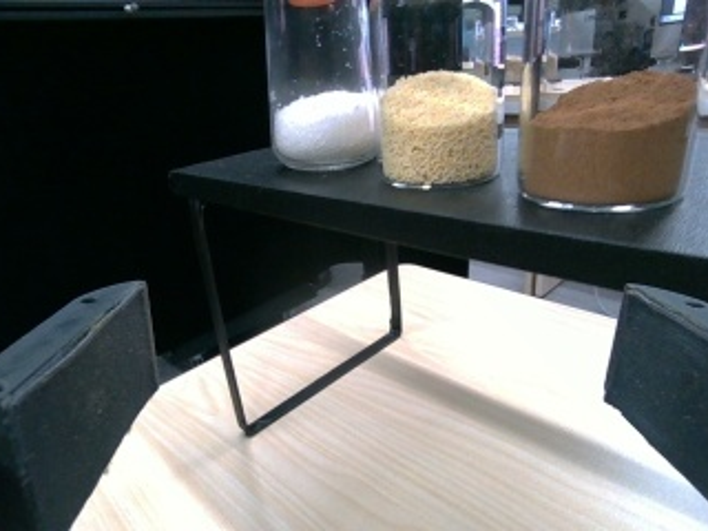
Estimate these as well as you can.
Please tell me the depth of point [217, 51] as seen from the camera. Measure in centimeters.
122.9cm.
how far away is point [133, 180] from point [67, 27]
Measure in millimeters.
347mm.
